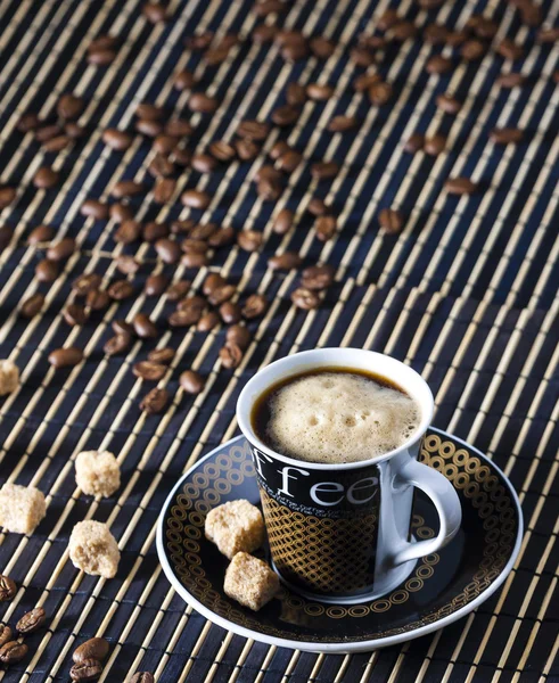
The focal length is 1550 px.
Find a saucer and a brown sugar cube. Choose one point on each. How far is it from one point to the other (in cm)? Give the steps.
Saucer: at (366, 619), depth ≈ 49.7 cm
Brown sugar cube: at (235, 527), depth ≈ 51.7 cm
Gap in the image plane ≈ 5.1 cm
Depth gap = 51.7 - 49.7 = 2.0 cm
Straight-line distance = √(gap in the image plane² + depth gap²) = √(5.1² + 2.0²) = 5.5 cm
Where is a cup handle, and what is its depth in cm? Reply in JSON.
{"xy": [441, 503], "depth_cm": 48.2}
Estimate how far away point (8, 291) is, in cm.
66.1
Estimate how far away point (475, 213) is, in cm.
68.9
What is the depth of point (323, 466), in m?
0.470
